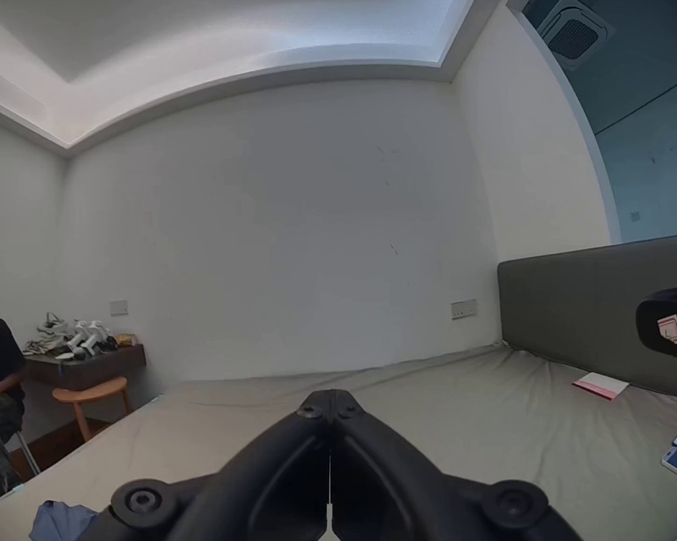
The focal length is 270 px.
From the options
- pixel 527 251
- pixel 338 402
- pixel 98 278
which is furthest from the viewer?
pixel 98 278

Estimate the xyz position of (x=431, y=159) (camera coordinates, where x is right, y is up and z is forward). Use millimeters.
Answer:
(588, 696, 1527)

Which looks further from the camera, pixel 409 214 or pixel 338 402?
pixel 409 214

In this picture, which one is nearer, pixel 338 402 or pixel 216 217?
pixel 338 402

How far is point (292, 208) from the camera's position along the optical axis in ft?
4.835

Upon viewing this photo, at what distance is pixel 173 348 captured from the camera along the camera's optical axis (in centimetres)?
139.3

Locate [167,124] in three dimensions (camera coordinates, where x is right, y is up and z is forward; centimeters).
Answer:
(-122.4, 106.9, 148.7)

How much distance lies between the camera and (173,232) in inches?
56.61

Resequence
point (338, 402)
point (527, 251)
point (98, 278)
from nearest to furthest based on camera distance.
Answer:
point (338, 402)
point (527, 251)
point (98, 278)

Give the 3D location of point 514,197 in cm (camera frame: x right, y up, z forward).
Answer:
(99.7, 41.7, 127.2)

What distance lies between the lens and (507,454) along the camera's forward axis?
0.501m

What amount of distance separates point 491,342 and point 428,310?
49.8 centimetres

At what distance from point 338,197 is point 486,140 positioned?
1.029 metres

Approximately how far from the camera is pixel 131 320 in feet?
4.557

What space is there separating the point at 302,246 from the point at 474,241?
103.5cm

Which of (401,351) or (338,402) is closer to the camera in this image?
(338,402)

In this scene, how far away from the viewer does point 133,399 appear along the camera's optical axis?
135.2 cm

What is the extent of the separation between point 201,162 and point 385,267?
1.317 metres

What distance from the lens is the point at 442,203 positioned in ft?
4.955

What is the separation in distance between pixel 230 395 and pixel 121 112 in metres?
2.209

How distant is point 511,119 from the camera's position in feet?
3.691

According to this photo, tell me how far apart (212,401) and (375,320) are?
3.135ft

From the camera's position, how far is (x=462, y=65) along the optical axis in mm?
1373
